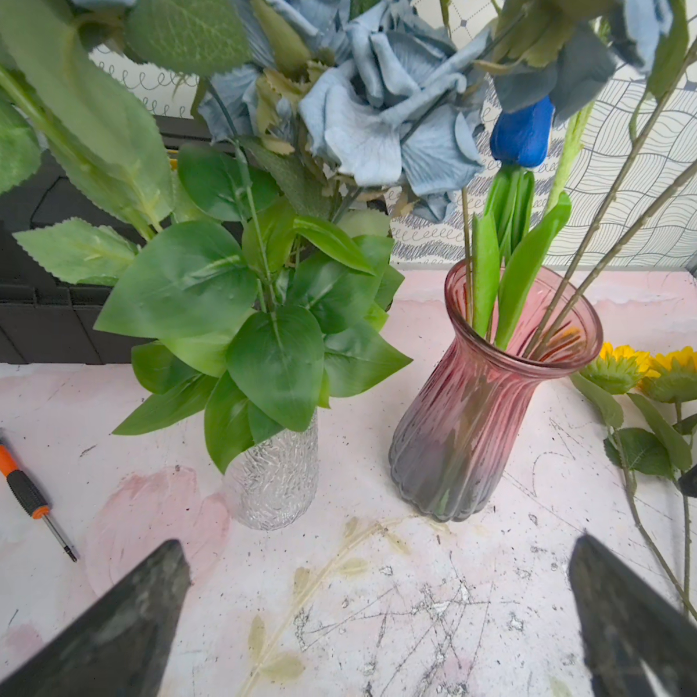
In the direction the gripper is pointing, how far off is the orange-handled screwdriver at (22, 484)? approximately 7 inches
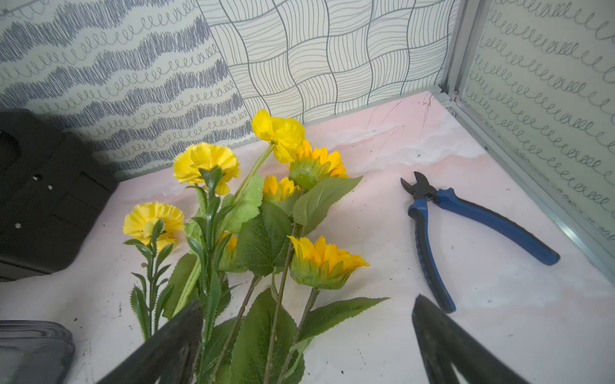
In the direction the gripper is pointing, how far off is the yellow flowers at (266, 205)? approximately 6 inches
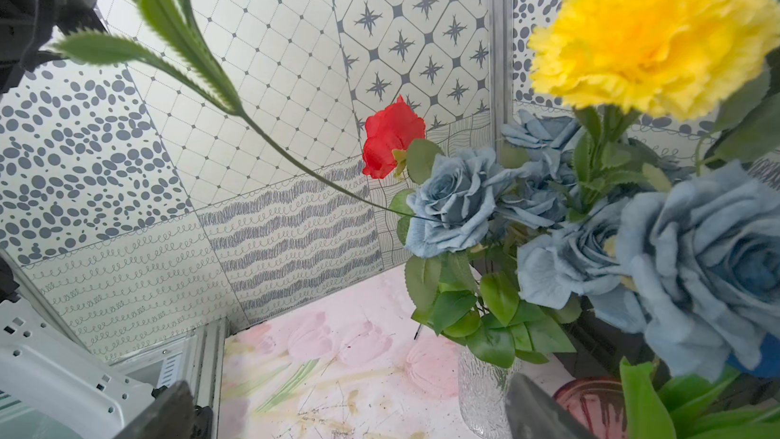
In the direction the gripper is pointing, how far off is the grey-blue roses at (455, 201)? approximately 7 inches
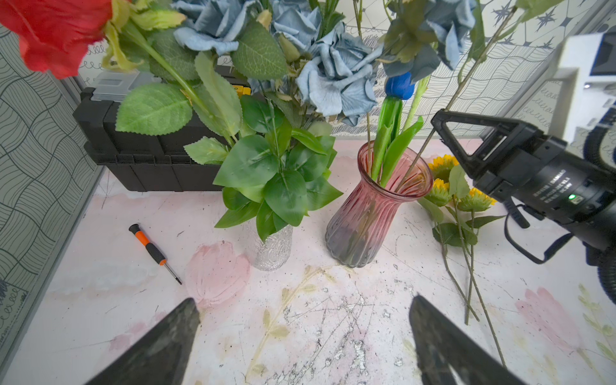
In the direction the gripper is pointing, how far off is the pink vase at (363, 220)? approximately 8 inches
